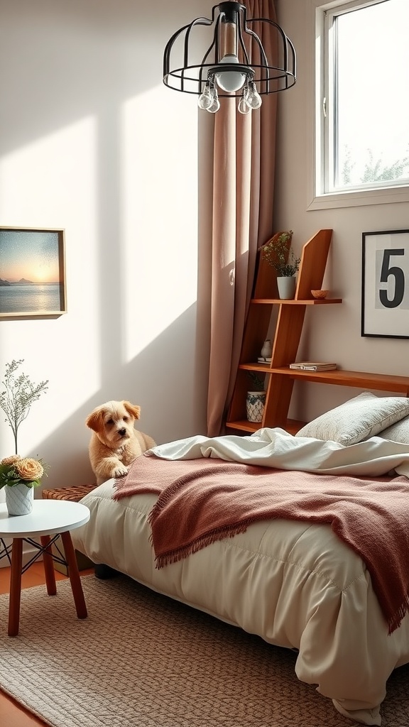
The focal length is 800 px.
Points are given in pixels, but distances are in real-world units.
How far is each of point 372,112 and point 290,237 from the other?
782mm

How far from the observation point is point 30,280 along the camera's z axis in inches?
146

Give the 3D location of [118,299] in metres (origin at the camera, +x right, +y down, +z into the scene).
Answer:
(-0.44, -0.33, 4.09)

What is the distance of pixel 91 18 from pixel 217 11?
71 cm

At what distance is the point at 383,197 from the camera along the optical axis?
13.0 ft

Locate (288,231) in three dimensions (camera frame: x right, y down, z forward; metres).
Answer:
(0.48, -0.75, 4.54)

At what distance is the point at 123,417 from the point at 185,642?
3.87 ft

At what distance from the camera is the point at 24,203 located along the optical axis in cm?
368

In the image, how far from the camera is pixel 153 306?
4242 mm

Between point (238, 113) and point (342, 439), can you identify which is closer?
point (342, 439)

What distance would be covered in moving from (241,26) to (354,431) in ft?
5.40

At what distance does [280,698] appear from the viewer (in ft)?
7.88

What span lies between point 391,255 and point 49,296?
168 cm

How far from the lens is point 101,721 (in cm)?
229

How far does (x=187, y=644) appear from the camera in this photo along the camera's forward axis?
2.80m

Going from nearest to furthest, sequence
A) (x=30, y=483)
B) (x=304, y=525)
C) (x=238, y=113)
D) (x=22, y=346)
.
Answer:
(x=304, y=525)
(x=30, y=483)
(x=22, y=346)
(x=238, y=113)

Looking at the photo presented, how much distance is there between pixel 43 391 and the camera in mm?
3822

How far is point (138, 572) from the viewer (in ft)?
10.1

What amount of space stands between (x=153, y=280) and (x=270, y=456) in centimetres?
143

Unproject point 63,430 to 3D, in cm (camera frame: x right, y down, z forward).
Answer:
(-69, 33, 391)

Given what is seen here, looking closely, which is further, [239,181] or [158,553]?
[239,181]

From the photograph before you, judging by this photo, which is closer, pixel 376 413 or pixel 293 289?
pixel 376 413

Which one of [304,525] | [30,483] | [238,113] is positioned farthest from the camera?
[238,113]
